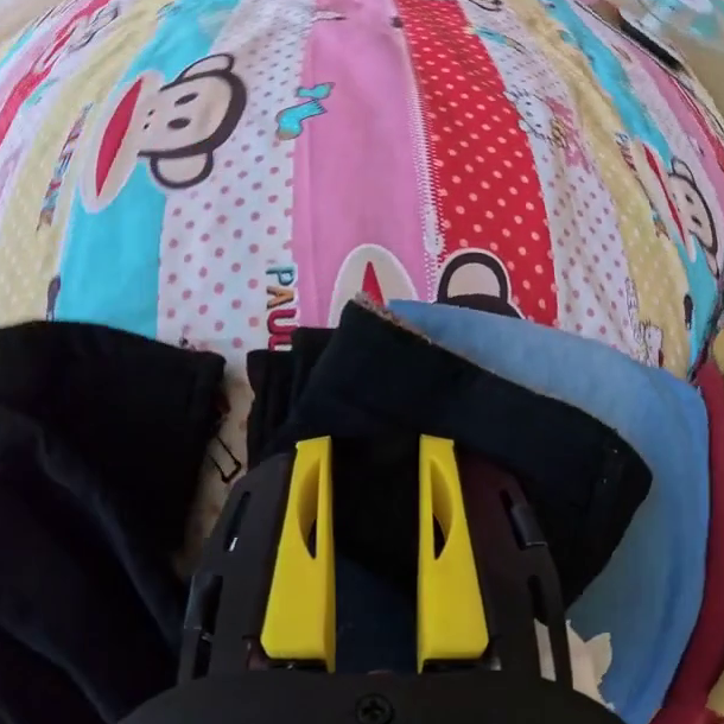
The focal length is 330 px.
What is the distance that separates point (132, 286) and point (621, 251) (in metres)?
0.39

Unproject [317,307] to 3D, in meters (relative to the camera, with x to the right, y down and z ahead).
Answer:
(-0.028, -0.034, 0.211)

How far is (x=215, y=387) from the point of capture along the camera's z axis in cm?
19.8

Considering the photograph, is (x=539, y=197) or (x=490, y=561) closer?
(x=490, y=561)

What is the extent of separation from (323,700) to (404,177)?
0.27 m

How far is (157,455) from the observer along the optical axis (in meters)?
0.18

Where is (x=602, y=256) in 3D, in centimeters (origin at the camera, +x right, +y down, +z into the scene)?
(19.9, -10.2, 24.1)

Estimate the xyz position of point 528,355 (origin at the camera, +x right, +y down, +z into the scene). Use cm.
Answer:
(7.7, -0.6, 14.6)

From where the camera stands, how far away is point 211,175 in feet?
0.72

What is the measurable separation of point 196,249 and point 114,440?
13.5 centimetres

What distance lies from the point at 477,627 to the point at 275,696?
0.138 ft

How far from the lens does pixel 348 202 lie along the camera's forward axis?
0.729ft

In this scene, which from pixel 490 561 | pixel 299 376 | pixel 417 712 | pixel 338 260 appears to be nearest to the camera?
pixel 417 712

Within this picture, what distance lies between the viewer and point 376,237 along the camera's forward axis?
0.720ft

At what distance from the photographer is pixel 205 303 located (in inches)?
8.14

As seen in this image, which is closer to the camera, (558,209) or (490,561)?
(490,561)

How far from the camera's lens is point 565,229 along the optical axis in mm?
234

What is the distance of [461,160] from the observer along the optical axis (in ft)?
0.76

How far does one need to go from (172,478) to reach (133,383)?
6.7cm

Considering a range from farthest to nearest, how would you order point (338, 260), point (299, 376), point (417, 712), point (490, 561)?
point (338, 260)
point (299, 376)
point (490, 561)
point (417, 712)

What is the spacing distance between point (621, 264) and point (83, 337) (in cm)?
42.2

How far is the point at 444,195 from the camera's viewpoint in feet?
0.74
